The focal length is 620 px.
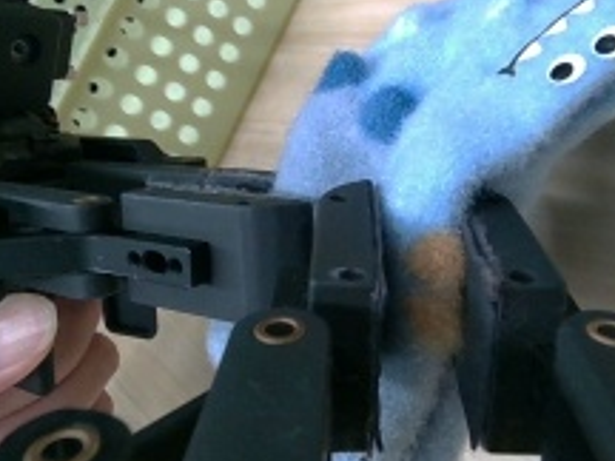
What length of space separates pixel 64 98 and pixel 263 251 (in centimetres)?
19.9

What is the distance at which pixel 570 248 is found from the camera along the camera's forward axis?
15.5cm

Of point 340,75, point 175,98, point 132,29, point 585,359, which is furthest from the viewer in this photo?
point 175,98

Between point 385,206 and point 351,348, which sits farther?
point 385,206

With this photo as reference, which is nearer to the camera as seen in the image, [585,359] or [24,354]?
[585,359]

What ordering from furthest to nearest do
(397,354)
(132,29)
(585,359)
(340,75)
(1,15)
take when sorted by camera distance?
(132,29)
(1,15)
(340,75)
(397,354)
(585,359)

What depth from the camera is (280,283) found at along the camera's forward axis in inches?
3.57

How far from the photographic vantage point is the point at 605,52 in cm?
8.2

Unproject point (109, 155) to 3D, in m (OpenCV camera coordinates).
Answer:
(-0.059, -0.023, 0.190)

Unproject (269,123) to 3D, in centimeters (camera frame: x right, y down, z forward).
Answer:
(-1.8, -5.1, 29.2)

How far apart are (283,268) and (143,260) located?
4.0cm

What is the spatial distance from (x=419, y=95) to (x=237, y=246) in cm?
4.0

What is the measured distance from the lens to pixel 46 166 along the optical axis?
17.2 centimetres

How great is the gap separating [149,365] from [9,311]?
0.164 metres

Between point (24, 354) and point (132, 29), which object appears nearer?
point (24, 354)

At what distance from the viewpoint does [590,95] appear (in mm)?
82

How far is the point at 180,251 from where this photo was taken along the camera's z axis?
0.100 metres

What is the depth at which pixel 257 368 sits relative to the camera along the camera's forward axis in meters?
0.062

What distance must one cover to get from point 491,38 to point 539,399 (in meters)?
0.055

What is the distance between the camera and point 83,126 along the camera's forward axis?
0.881 ft

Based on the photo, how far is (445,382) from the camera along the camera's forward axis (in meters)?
0.093

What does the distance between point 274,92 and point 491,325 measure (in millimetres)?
242

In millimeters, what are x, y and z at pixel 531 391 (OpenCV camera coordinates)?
(27, 19, 74)
